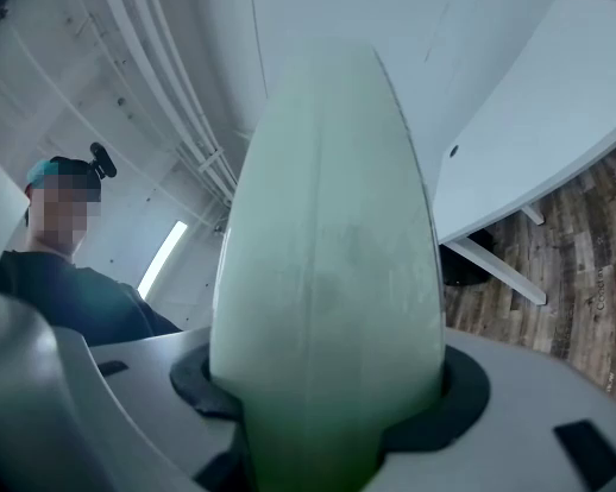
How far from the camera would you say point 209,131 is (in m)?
1.481

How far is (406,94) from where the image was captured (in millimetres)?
693

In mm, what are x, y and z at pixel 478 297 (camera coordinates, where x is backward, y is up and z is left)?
(-892, -380, -1116)

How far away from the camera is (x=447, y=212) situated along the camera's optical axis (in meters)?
0.521

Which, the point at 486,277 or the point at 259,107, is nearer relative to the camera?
the point at 486,277

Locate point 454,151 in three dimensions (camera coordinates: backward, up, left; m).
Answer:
(-0.602, 0.422, -0.674)

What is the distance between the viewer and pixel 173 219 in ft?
8.313

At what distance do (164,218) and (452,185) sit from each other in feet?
10.974

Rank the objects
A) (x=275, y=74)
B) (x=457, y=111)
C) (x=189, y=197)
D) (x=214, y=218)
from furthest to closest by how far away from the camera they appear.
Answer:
(x=214, y=218), (x=189, y=197), (x=275, y=74), (x=457, y=111)

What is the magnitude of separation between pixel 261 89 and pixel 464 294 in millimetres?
2260

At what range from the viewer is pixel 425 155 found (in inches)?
38.42

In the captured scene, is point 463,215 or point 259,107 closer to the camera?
point 463,215

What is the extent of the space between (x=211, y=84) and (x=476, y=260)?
244.8cm

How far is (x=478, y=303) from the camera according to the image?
87.0 cm

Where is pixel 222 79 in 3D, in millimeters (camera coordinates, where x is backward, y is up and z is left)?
(-1159, 1485, 817)

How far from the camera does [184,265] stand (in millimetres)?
3193

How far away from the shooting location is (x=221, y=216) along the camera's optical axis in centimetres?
330.2

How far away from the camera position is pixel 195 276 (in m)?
3.547

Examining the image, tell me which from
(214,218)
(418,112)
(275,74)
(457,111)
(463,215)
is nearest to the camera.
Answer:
(463,215)

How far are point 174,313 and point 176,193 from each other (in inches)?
97.08

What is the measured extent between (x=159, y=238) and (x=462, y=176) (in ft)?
11.568

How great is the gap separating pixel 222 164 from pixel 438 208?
222.0 centimetres

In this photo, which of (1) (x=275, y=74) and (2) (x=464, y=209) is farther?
(1) (x=275, y=74)
